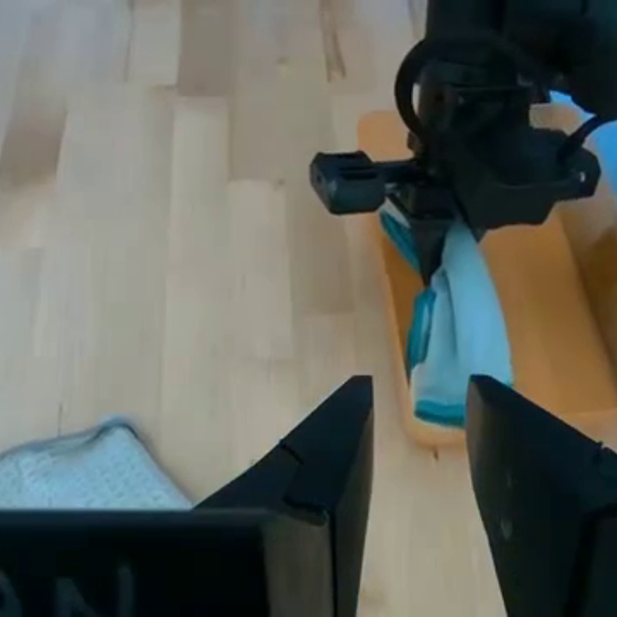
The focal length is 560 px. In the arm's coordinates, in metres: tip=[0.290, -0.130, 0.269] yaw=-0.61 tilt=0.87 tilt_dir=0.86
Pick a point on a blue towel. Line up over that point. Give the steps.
Blue towel: pixel (458, 345)
Where the gripper would land: (330, 560)
Offset right in the image ≈ 0.068 m
Offset up in the image ≈ 0.110 m
Image right, in the arm's axes = (cos(yaw), sin(yaw)) = (cos(-0.61), sin(-0.61)) = (0.820, -0.573)
Image up, in the arm's axes = (-sin(yaw), cos(yaw)) = (0.573, 0.820)
Move = offset right × image right + offset up × image up = 0.068 × (0.820, -0.573) + 0.110 × (0.573, 0.820) = (0.119, 0.051) m
Goal = tip + move = (0.290, -0.130) + (0.119, 0.051) = (0.409, -0.079) m
Distance to move = √(0.119² + 0.051²) = 0.129 m
Lined up before the move (within 0.02 m)? 0.129 ≥ 0.02, so no
